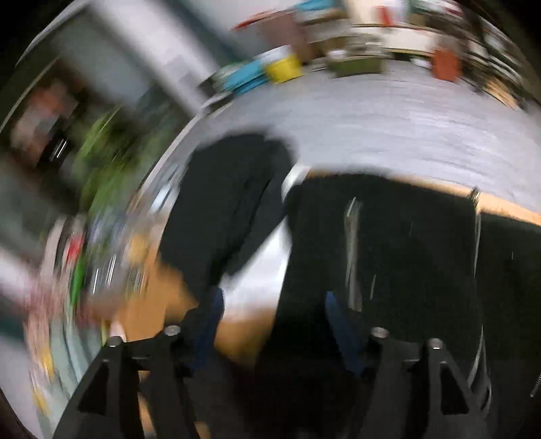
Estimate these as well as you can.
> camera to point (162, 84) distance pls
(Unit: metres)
Close to 1.619 m.
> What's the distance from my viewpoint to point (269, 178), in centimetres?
The depth is 34.3 cm.
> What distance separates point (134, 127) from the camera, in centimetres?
It's about 162.1 cm away.
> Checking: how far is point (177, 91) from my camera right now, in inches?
Depth: 67.8 in.
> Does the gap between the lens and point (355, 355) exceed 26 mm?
Yes.
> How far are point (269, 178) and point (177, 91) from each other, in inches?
The distance is about 90.7 in.
